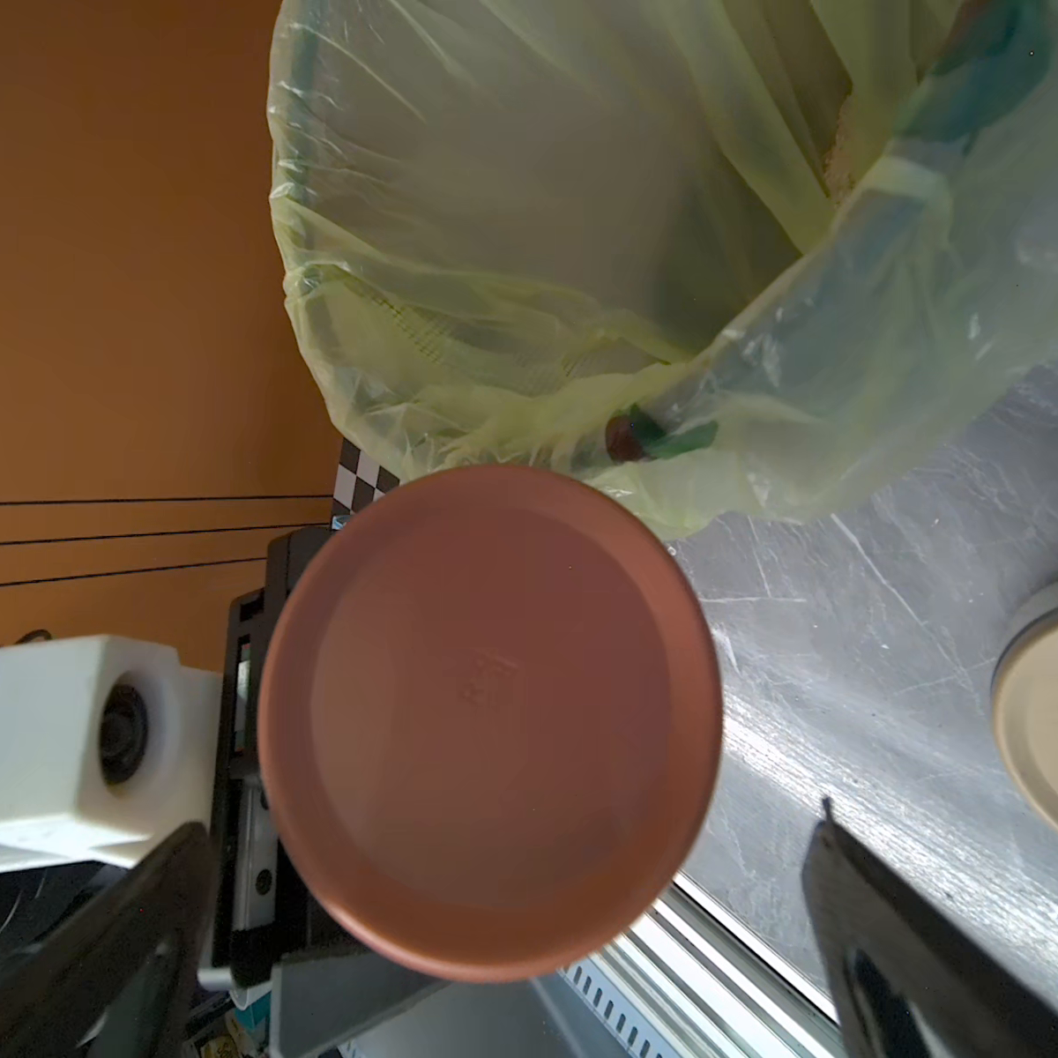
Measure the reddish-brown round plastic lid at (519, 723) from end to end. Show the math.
Physical span: about 6.8 cm
Opposite edges: (259, 723), (720, 723)
Apparent span = 720 - 259 = 461 px
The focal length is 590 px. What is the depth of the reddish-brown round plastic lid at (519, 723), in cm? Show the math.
Distance = focal length * physical span / apparent span = 590 * 6.8 / 461 = 8.7 cm
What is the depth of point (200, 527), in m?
0.648
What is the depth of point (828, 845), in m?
0.089
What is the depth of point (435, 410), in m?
0.199
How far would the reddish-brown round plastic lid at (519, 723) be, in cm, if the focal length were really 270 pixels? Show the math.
Distance = focal length * physical span / apparent span = 270 * 6.8 / 461 = 4.0 cm
